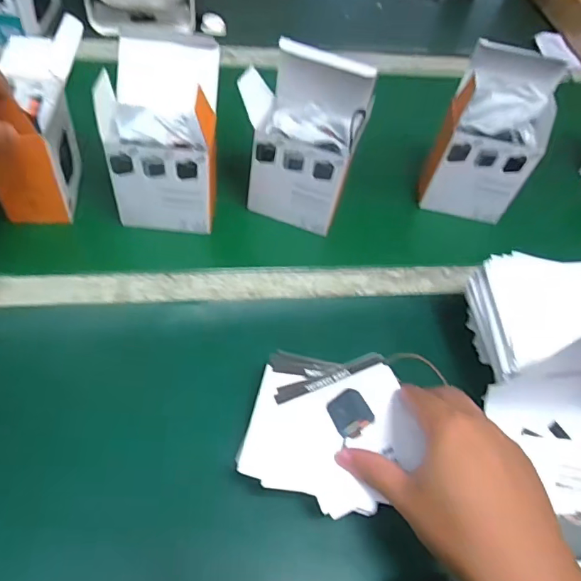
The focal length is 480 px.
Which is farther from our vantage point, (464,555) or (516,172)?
(516,172)

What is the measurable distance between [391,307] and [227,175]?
0.923ft

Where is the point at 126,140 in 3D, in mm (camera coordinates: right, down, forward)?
(-154, -139, 448)

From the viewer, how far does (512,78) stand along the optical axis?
19.81 inches

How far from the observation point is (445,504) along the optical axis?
27.7 cm

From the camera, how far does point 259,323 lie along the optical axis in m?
0.469

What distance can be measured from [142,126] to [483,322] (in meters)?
0.362

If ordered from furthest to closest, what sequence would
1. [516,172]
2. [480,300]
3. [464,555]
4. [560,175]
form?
[560,175] → [516,172] → [480,300] → [464,555]

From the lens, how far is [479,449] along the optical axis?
0.927 feet

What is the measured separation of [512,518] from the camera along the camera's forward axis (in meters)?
0.260

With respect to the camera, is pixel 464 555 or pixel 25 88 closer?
pixel 464 555

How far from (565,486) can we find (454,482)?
19.7 cm

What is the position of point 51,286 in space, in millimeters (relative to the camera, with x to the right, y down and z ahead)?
(-232, -3, 456)

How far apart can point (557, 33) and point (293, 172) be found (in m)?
0.660

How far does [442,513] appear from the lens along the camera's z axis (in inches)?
10.90

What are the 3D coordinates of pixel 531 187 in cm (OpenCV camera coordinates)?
(35.7, -15.1, 73.0)

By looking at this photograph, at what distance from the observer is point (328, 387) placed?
0.387 meters

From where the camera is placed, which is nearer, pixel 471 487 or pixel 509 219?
pixel 471 487

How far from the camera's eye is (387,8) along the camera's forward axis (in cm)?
96.6

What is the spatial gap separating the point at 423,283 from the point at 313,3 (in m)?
0.738

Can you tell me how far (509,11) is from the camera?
1.012 m

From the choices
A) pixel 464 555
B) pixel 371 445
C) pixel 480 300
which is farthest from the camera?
pixel 480 300

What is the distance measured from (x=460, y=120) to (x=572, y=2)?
0.531 m
